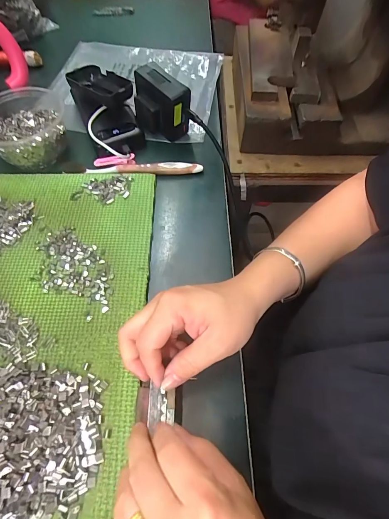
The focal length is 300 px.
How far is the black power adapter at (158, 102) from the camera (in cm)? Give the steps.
Edges: (154, 62), (154, 134)
Actual size: about 9.7 cm
Size in pixels = 134 - 62 = 72 px
Depth = focal length * actual size / size in pixels = 300 * 9.7 / 72 = 40.4 cm
